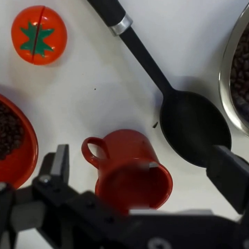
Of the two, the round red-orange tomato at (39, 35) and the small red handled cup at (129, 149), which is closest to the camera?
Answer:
the round red-orange tomato
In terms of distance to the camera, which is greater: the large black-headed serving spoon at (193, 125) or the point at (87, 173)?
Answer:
the point at (87, 173)
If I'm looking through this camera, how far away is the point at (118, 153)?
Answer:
about 30.2 cm
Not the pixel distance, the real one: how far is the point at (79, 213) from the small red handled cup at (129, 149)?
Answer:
about 22.1 cm
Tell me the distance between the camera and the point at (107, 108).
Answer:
about 33.7 cm
